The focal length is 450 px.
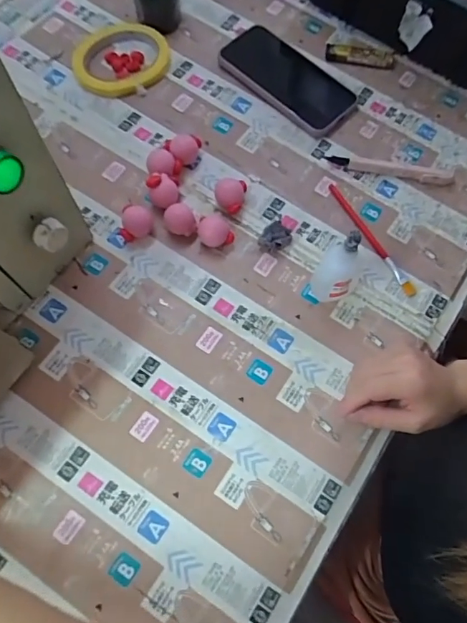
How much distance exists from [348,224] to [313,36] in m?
0.273

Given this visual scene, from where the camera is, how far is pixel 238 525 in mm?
357

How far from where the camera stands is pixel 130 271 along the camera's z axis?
0.442 meters

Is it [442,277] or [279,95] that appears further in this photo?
[279,95]

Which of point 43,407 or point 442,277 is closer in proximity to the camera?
point 43,407

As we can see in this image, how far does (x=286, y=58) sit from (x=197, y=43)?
4.36 inches

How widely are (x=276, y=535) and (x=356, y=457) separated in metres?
0.093

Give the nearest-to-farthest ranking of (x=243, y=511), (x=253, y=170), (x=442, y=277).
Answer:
(x=243, y=511) < (x=442, y=277) < (x=253, y=170)

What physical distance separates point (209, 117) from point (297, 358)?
0.295 metres

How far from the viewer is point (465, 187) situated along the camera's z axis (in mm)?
491

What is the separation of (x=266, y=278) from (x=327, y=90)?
24.9cm

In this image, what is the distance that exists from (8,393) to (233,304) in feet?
0.698

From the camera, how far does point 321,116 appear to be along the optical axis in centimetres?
50.9

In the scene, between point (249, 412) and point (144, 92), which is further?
point (144, 92)

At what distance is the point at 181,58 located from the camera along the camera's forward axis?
54.5 cm

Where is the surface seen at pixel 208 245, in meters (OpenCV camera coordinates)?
(-0.023, -0.064, 0.440)

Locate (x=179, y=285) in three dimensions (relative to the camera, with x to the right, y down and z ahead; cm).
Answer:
(-5.1, -2.5, 43.6)

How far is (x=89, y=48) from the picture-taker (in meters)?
0.539

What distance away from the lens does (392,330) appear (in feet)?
1.393

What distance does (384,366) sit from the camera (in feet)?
1.184

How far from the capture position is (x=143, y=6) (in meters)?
0.553

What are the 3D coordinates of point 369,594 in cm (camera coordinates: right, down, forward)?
(13.2, 27.4, 41.6)

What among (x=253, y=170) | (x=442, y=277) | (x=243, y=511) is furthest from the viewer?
(x=253, y=170)
